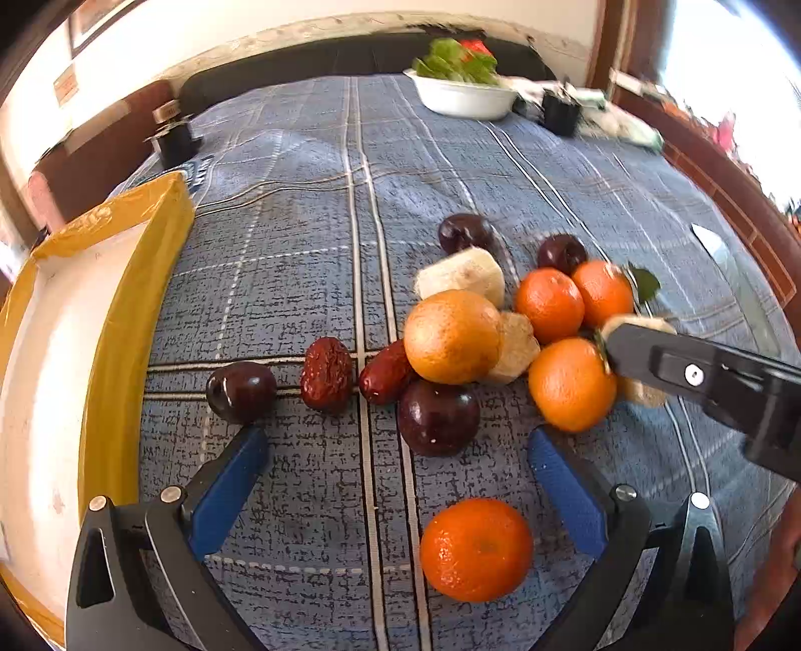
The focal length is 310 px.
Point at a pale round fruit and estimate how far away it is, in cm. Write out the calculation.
Position in the image: (451, 335)
Opposite edges: (404, 337), (501, 337)
Size in the image = 501 - 404 = 97 px
True size: about 3.1 cm
Depth = focal length * true size / size in the image = 310 * 3.1 / 97 = 9.9 cm
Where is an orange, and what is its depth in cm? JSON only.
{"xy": [476, 548], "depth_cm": 6.8}
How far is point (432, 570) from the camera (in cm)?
7.0
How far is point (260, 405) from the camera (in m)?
0.10
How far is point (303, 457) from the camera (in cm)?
10.8
